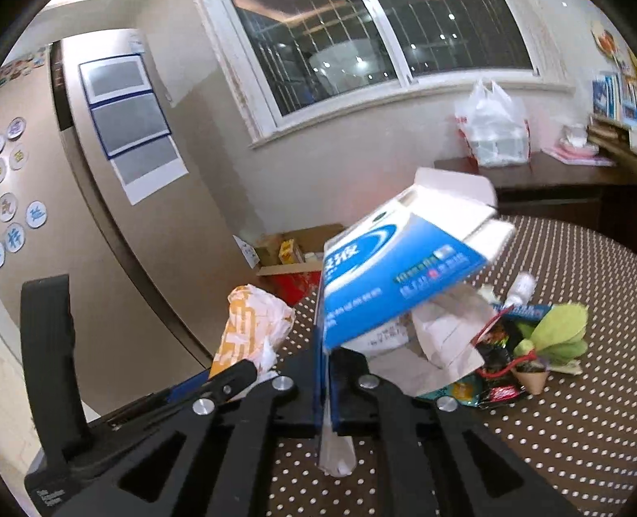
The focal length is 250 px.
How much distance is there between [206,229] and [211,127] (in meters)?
0.690

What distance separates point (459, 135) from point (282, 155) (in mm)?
819

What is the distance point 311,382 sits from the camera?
79mm

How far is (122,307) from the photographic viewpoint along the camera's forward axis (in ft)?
1.923

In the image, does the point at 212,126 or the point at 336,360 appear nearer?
the point at 336,360

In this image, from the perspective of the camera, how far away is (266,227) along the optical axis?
1477 mm

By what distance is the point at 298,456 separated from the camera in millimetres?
156

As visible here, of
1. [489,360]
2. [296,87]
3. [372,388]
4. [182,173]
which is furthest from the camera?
[296,87]

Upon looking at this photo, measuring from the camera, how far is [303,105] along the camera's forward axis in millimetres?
1129

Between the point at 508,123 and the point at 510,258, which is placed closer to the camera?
the point at 510,258

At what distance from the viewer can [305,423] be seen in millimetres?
62

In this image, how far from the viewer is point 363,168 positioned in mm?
1084

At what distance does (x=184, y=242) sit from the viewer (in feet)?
2.719

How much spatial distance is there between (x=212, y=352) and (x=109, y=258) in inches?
20.54

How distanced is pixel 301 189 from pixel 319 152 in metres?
0.219

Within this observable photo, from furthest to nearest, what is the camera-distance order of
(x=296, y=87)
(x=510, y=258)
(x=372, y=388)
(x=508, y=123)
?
(x=296, y=87)
(x=508, y=123)
(x=510, y=258)
(x=372, y=388)

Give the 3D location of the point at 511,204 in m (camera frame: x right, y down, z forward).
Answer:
(0.537, -0.160, 0.548)

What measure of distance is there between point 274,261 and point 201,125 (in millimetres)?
908

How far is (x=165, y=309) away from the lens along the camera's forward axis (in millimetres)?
731

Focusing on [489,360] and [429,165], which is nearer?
[489,360]

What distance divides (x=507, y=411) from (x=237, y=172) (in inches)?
57.43

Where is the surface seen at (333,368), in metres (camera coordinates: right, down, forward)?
(0.006, 0.040, 0.087)

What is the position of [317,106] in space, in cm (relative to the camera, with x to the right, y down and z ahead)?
(-0.6, -75.0, 108.7)
